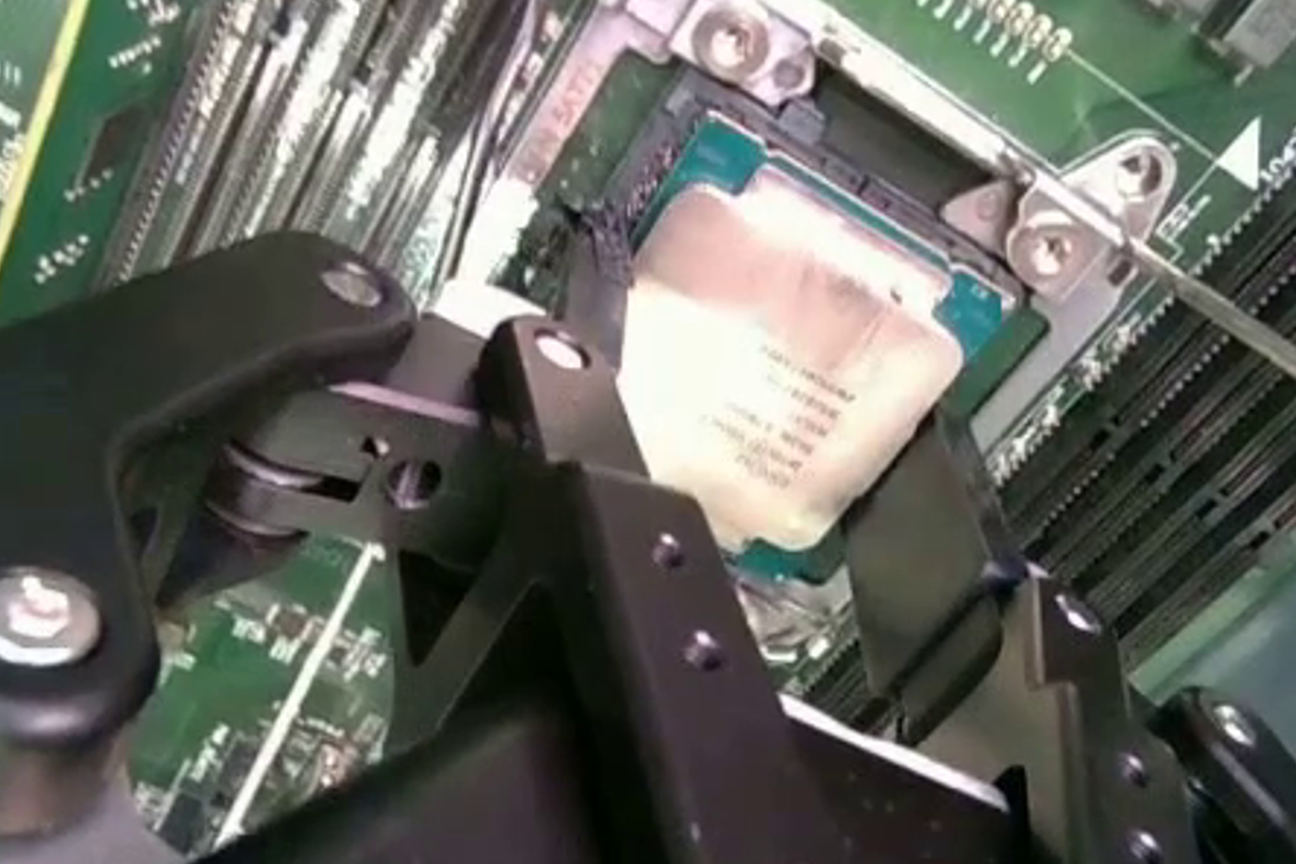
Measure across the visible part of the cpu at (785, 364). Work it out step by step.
Physical size ≈ 4.2 cm
Opposite edges: (626, 265), (905, 440)
Size in the image = √((905 - 626)² + (440 - 265)²) = 329 px
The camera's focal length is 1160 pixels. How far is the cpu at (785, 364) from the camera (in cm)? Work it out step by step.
Distance from the camera = focal length × physical size / size in the image = 1160 × 4.2 / 329 = 14.8 cm
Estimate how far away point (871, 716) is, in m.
0.19
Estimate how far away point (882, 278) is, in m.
0.14
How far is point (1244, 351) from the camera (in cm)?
15.1
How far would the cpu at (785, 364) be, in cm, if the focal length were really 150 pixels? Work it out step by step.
Distance from the camera = focal length × physical size / size in the image = 150 × 4.2 / 329 = 1.9 cm
